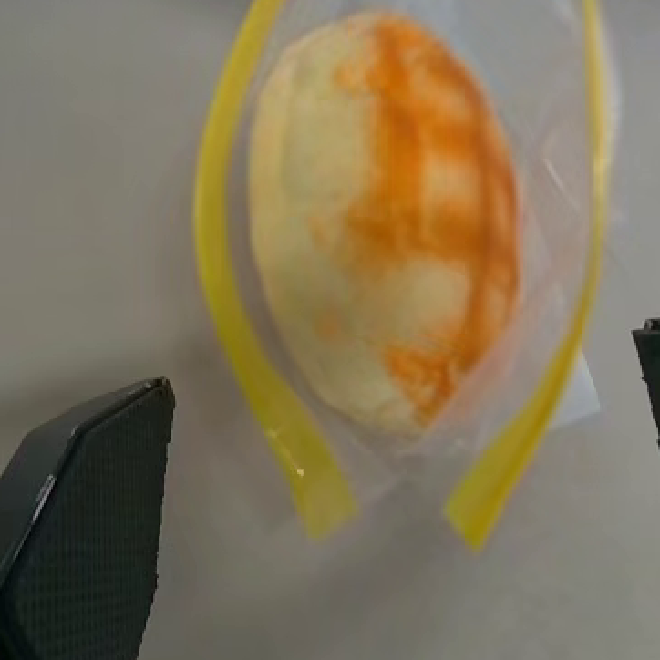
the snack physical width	6 cm
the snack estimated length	9 cm
